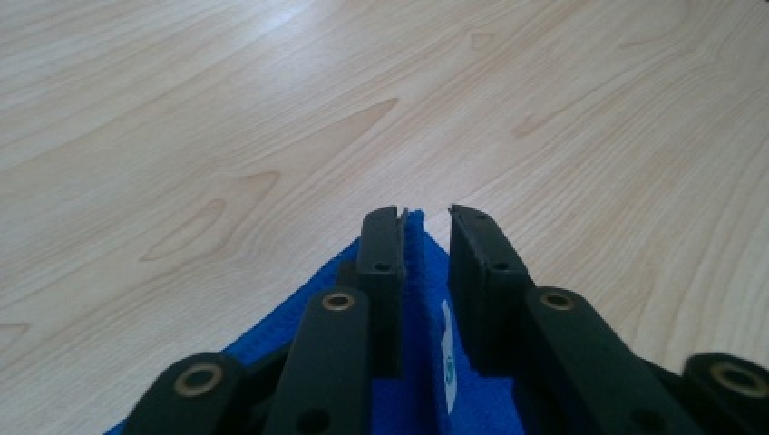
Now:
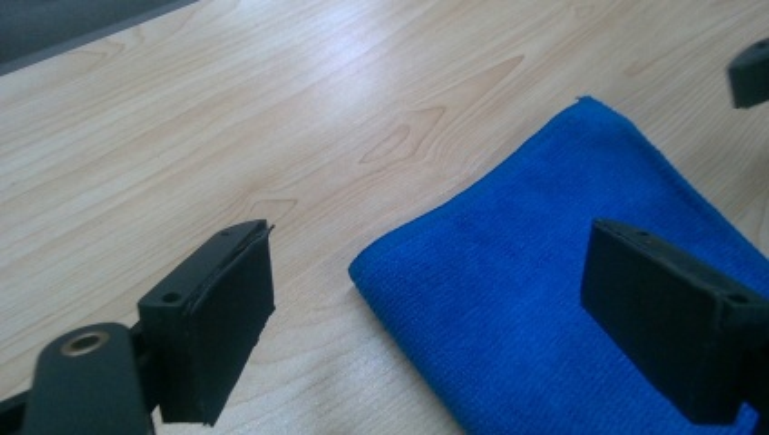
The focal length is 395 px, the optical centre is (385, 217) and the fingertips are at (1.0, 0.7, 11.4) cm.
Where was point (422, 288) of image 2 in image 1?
out of view
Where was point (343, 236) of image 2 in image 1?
[90, 386]
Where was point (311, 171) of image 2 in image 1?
[63, 273]
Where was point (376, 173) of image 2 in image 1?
[162, 277]
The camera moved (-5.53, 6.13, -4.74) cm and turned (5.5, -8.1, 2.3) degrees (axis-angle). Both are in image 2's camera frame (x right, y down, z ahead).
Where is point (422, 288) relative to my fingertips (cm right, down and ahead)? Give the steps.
In image 1: out of view, so can't triangulate
Depth by eye ≈ 15.2 cm
Right of the camera = (x - centre x) · depth / focal length = (422 - 385) · 15.2 / 395 = 1.4 cm
Down from the camera = (y - centre y) · depth / focal length = (288 - 217) · 15.2 / 395 = 2.7 cm
From the fingertips = (right, down, depth) - fingertips = (1.4, 2.7, 15.2) - (1.0, 0.7, 11.4) = (0.4, 2.0, 3.8) cm
Between the fingers? no
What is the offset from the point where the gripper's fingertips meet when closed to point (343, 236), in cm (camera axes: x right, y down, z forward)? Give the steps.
In image 1: (90, 386)
Lens distortion: small
Without the rotation = (90, 386) rotated by (-5.5, 8.1, -2.3) degrees = (165, 426)
Shift in y = 426 - 236 = 190 px
Pixels from centre = 426 - 217 = 209 px
Depth = (focal length · move down - pixels from centre · move ahead) / shift = (395 · 6.13 - 209 · (-4.74)) / 190 = (2421.35 - (-990.66)) / 190 = 3412.01 / 190 = 18.0 cm
Right of the camera = (x - centre x) · depth / focal length = (343 - 385) · 18.0 / 395 = -1.9 cm
Down from the camera = (y - centre y) · depth / focal length = (236 - 217) · 18.0 / 395 = 0.9 cm
From the fingertips = (right, down, depth) - fingertips = (-1.9, 0.9, 18.0) - (1.0, 0.7, 11.4) = (-2.9, 0.2, 6.6) cm
Between the fingers? no
